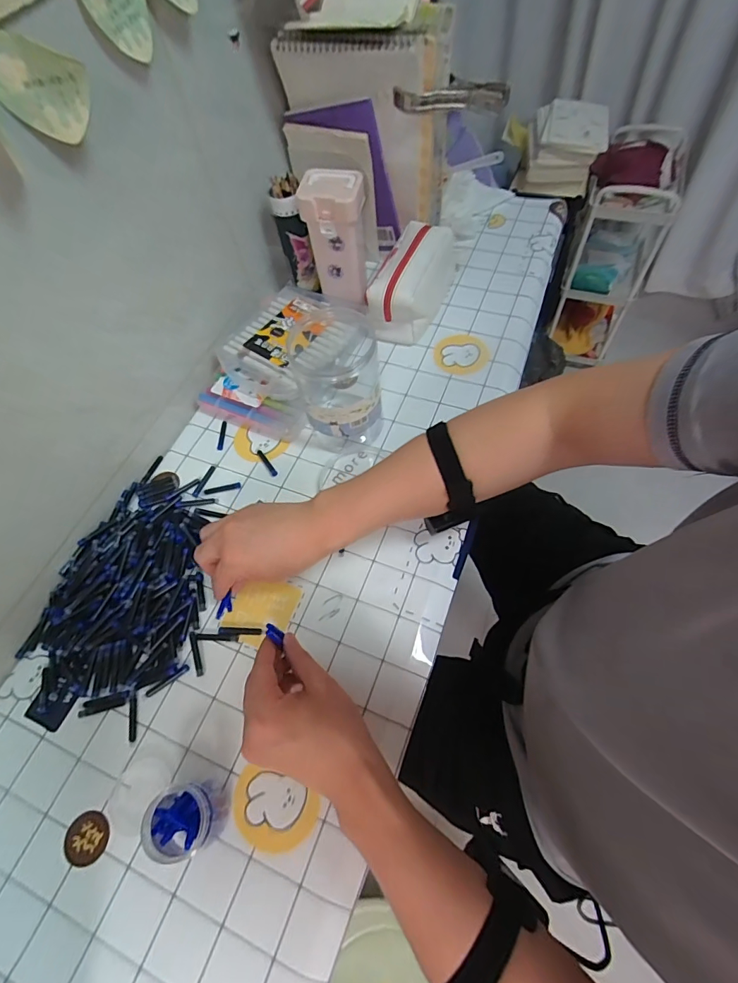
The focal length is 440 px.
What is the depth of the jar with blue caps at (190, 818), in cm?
37.3
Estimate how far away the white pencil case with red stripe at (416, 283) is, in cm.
65.7
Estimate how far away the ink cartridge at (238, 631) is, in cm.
47.0
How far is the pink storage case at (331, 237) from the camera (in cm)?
63.7
